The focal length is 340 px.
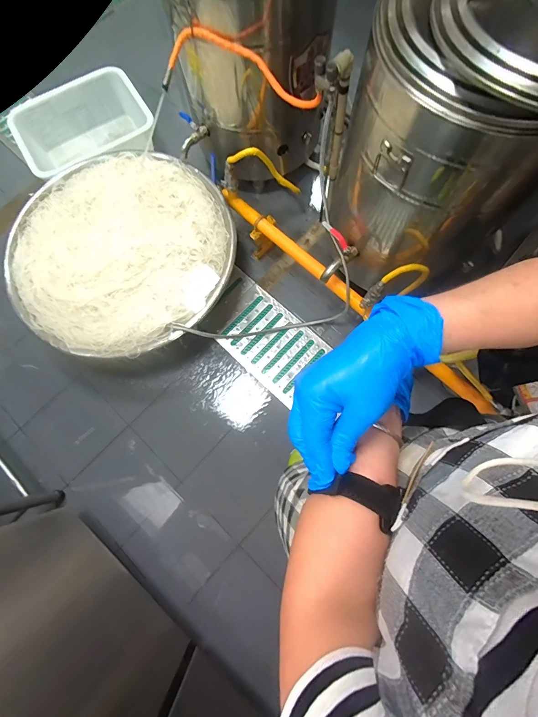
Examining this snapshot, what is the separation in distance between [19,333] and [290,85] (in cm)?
142.5

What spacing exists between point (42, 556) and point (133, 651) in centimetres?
30.8

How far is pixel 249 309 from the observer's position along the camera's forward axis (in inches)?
55.63

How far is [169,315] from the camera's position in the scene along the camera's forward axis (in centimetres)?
116.9

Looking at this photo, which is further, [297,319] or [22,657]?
[297,319]

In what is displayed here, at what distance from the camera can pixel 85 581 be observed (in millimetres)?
847

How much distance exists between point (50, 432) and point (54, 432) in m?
0.014

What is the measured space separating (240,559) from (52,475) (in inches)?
30.21

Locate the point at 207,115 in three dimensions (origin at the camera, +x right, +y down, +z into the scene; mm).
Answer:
(-230, -908, 1261)

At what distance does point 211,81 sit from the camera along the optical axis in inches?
44.12

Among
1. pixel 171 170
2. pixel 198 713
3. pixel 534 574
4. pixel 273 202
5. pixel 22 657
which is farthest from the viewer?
pixel 273 202

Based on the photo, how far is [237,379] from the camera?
133.6 cm

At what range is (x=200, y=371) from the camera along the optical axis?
1350mm

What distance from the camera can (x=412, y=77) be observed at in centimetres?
65.0

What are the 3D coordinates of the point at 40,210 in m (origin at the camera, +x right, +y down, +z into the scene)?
(-0.888, -0.576, 1.313)

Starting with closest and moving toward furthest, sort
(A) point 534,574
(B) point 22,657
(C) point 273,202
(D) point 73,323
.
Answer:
(A) point 534,574 < (B) point 22,657 < (D) point 73,323 < (C) point 273,202

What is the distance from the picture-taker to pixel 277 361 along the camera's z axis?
134.3cm

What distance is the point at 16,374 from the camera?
139.8 cm

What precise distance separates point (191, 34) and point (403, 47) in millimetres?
649

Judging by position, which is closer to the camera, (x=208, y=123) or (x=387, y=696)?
(x=387, y=696)

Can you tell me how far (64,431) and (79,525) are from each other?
1.554 ft

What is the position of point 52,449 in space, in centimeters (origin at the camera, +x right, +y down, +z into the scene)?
(-84.4, 35.6, 131.6)

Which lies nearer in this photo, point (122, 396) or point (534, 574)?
point (534, 574)
